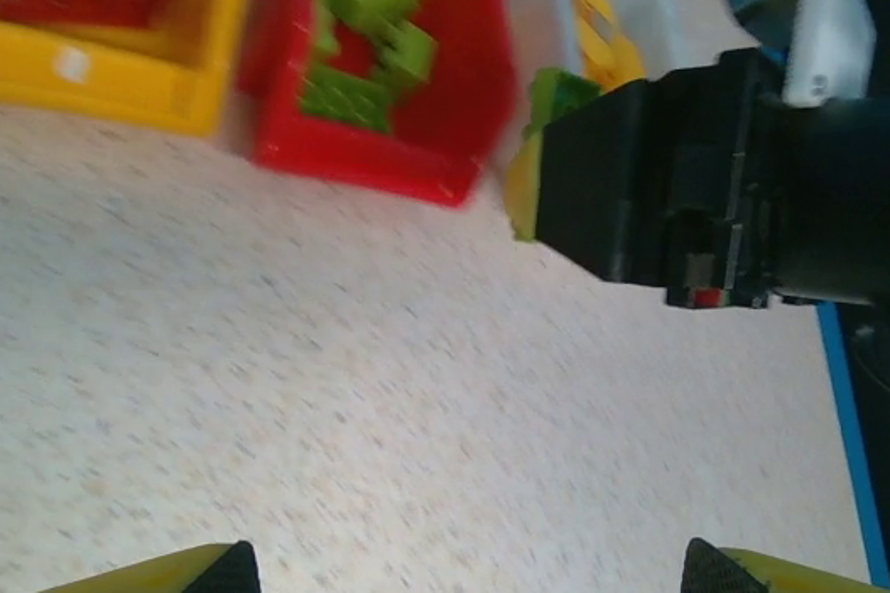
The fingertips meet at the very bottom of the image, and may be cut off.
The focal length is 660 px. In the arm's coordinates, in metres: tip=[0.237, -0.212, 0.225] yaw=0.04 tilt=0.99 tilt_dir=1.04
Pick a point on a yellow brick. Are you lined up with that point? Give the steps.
Yellow brick: pixel (598, 27)
Spot straight below the gripper: (125, 554)
Error right in the picture ≈ 0.211 m
Error up in the picture ≈ 0.318 m
Picture right, in the arm's axes = (cos(yaw), sin(yaw)) = (cos(0.04), sin(0.04)) = (0.999, 0.040)
Picture up, in the arm's axes = (-sin(yaw), cos(yaw)) = (-0.040, 0.999)
Move = error right · picture right + error up · picture up = 0.211 · (0.999, 0.040) + 0.318 · (-0.040, 0.999) = (0.198, 0.326) m
New position = tip + move = (0.237, -0.212) + (0.198, 0.326) = (0.435, 0.114) m
Distance to move = √(0.198² + 0.326²) = 0.381 m
Lined up (within 0.02 m)? 0.381 ≥ 0.02, so no
